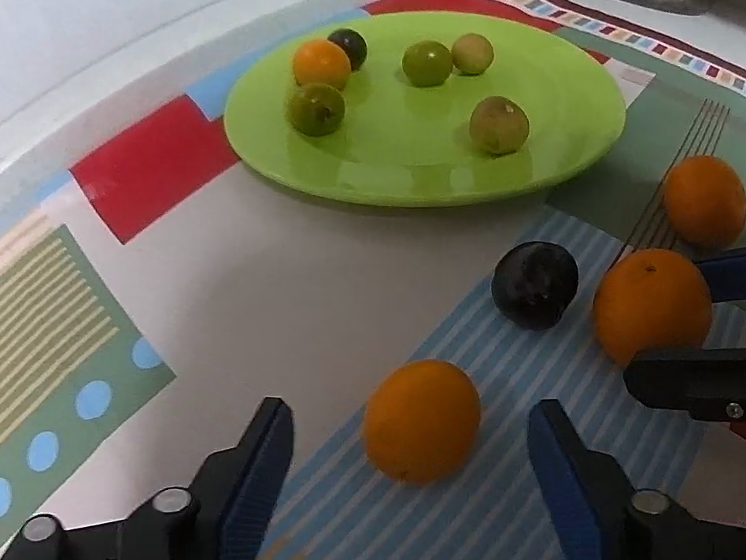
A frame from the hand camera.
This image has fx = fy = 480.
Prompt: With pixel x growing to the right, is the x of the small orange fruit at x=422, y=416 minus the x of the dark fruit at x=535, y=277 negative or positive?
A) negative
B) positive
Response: A

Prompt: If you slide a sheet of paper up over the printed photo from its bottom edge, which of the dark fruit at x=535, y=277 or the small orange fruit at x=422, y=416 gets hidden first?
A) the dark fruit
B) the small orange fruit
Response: B

